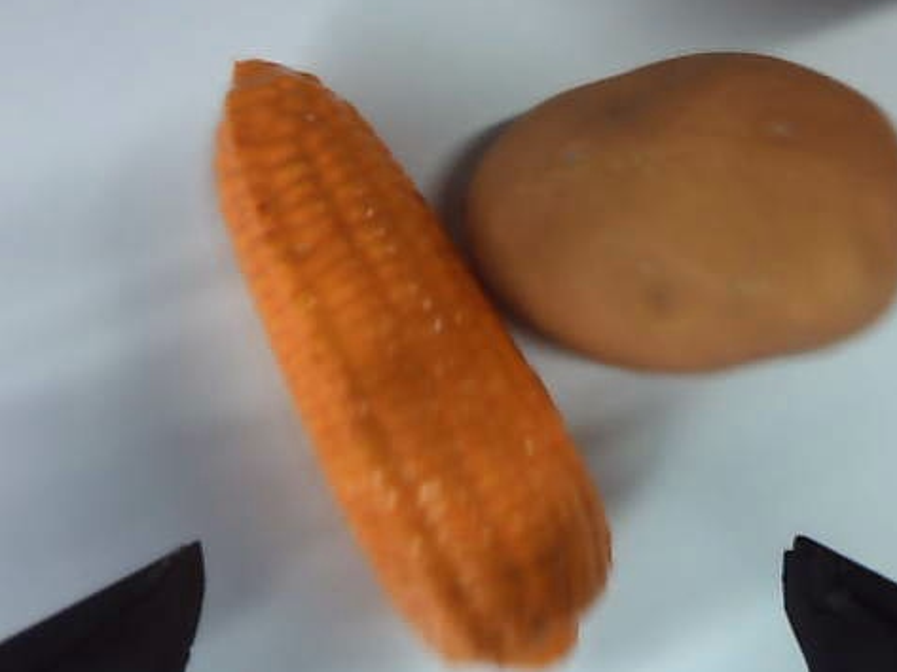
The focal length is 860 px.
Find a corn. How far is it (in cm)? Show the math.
Pixel: (406, 357)
Edge pixels: (250, 61), (552, 666)
Apparent span = sqrt((552 - 250)^2 + (666 - 61)^2) = 676 px
True span ≈ 13.3 cm
Depth = focal length * true span / apparent span = 860 * 13.3 / 676 = 16.9 cm
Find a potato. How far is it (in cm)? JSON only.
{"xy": [691, 205], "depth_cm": 15.5}
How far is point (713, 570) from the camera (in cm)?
21.7
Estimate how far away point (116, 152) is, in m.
0.208
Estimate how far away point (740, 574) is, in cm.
21.8
